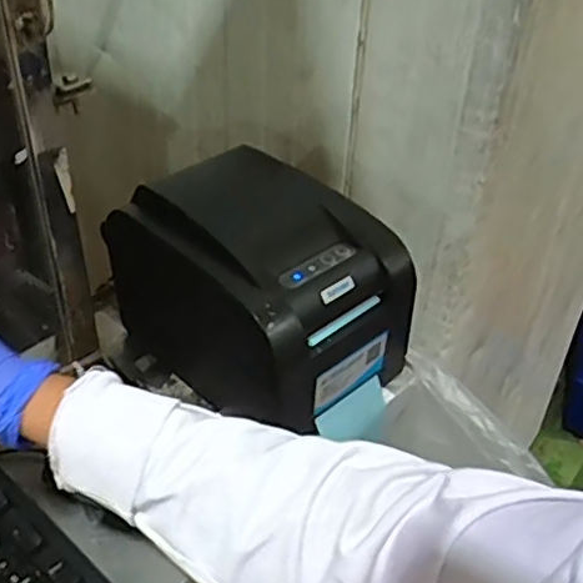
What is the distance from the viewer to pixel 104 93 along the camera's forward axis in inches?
35.76

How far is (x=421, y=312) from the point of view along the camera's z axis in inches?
29.87

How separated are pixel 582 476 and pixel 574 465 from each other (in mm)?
53

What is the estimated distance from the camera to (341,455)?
38.2 centimetres

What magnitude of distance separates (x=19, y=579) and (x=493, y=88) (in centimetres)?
51.0

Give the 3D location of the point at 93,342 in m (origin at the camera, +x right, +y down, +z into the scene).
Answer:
(-0.168, 0.043, 0.592)

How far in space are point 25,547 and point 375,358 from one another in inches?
11.24

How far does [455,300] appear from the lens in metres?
0.730

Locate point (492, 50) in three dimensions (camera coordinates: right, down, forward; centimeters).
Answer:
(16.3, -19.6, 58.3)

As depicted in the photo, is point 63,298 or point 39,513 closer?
point 39,513

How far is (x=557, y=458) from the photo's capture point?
5.283ft

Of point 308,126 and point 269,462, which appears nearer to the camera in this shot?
point 269,462

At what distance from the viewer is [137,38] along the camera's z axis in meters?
0.826

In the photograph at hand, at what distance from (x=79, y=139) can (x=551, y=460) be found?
1234 millimetres

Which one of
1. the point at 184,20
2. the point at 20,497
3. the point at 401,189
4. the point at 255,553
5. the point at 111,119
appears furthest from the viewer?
the point at 111,119

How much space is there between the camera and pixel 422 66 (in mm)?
615

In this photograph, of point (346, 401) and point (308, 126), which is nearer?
point (346, 401)

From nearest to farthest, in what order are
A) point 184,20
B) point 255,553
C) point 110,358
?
point 255,553 < point 110,358 < point 184,20

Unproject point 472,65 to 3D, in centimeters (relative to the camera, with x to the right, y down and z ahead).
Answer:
(15.1, -18.9, 59.7)

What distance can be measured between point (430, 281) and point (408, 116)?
0.574 ft

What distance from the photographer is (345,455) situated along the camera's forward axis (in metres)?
0.382

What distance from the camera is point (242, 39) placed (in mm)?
724
